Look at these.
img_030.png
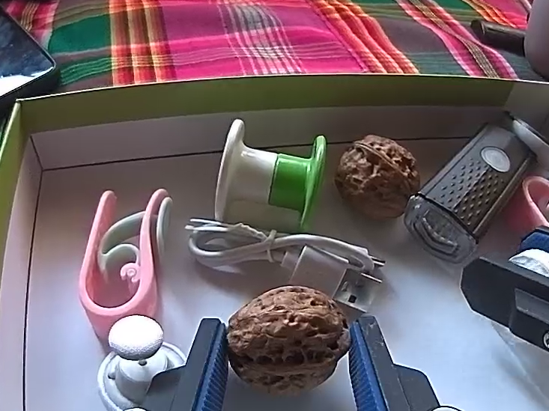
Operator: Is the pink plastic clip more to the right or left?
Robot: left
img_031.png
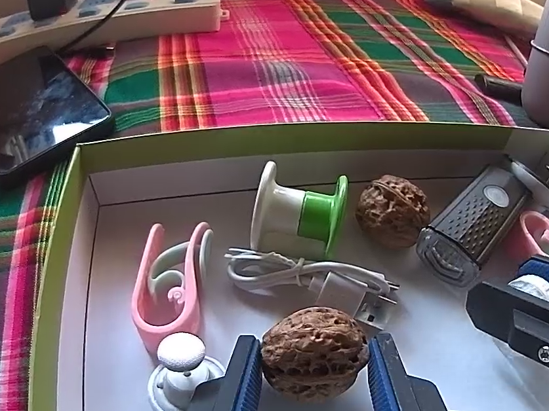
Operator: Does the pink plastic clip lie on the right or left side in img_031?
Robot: left
